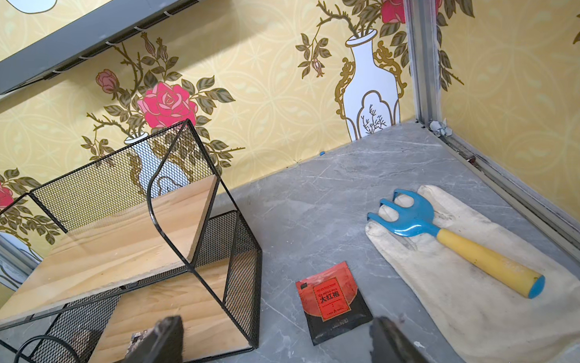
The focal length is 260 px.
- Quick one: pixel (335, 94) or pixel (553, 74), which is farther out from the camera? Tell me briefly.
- Of pixel (553, 74) and pixel (335, 94), the one sitting further away is pixel (335, 94).
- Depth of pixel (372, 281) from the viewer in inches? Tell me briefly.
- The camera is separated from pixel (372, 281) by 14.4 inches.
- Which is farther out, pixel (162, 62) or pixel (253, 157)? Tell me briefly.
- Measured from the camera, the farther of pixel (162, 62) and pixel (253, 157) is pixel (253, 157).
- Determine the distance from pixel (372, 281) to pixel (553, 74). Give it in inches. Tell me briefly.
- Between pixel (372, 281) and pixel (553, 74), the distance is 12.9 inches.
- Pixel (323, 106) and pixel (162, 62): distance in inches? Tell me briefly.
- The direct distance between pixel (323, 106) and pixel (162, 62) works out to 14.3 inches.
